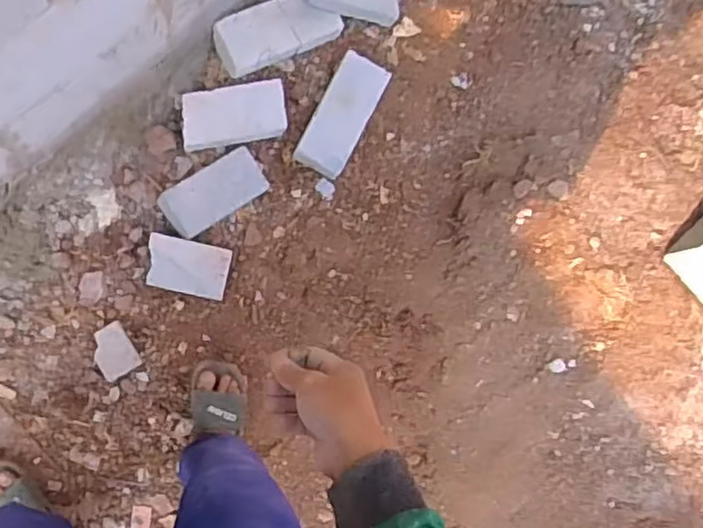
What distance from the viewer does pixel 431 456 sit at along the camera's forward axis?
130.6 centimetres

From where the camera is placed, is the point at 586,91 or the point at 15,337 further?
the point at 586,91

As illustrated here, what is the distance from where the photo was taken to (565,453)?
1297 mm

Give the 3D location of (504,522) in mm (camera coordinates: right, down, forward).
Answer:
(293, 505, 1305)

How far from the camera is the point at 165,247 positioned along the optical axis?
1298 millimetres

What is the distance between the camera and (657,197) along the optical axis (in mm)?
1313

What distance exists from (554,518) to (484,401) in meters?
0.269

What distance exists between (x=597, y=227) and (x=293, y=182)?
58.5cm

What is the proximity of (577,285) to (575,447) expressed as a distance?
0.305m

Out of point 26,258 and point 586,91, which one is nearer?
point 26,258

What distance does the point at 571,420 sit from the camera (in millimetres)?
1291

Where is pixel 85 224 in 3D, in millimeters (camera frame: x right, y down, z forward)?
(-539, -79, 1308)

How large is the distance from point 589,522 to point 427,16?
3.500 ft

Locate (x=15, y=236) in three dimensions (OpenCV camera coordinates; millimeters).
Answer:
(-668, -55, 1261)

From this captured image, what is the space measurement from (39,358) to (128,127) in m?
0.495

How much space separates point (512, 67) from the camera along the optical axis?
4.823 ft

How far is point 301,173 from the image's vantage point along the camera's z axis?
1.400m

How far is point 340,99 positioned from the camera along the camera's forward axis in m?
1.363

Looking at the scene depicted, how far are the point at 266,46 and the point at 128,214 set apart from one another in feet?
1.395

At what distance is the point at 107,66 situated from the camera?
1.120 metres
